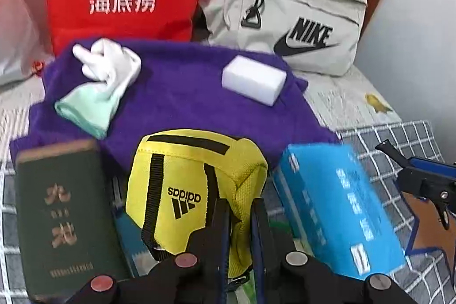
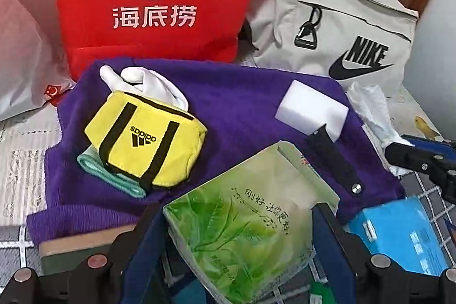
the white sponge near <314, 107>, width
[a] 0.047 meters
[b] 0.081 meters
b
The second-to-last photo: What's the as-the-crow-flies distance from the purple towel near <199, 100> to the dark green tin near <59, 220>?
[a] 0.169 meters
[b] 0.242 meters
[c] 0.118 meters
b
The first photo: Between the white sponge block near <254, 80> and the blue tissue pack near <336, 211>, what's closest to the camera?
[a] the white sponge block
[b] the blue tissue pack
b
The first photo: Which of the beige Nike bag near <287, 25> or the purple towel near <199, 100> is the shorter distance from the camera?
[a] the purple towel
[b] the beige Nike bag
a
